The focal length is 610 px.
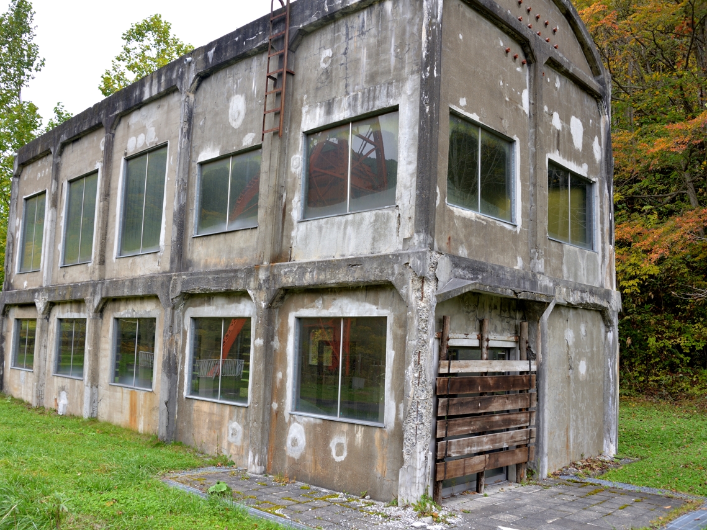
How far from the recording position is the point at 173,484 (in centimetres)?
826

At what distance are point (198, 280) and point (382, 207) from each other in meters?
4.12

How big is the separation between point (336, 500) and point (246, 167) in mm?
5738

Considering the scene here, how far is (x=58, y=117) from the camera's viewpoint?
27.7 meters

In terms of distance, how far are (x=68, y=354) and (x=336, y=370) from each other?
922cm

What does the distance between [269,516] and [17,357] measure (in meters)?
13.5

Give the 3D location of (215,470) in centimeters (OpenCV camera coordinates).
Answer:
(-214, 320, 939)

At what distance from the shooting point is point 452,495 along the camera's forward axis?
8.18 meters

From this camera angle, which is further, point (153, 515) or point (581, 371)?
point (581, 371)

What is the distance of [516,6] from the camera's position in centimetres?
970

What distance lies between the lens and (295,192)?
9.46 metres

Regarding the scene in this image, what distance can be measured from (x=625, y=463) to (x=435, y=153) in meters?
6.78

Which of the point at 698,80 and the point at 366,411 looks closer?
the point at 366,411

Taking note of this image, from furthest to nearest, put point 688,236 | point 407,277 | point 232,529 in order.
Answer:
point 688,236, point 407,277, point 232,529

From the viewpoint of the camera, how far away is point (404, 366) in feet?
25.5

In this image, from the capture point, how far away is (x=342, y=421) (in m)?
8.37

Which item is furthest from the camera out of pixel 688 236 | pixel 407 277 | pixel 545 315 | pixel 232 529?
pixel 688 236

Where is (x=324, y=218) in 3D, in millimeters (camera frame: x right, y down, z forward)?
(-426, -697, 9023)

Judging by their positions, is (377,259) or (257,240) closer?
(377,259)

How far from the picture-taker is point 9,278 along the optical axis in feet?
59.3

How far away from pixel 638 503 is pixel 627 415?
7.96 m

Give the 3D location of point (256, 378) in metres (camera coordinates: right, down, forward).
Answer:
(-1.52, 1.78, 9.49)

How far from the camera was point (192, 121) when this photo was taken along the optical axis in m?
11.7
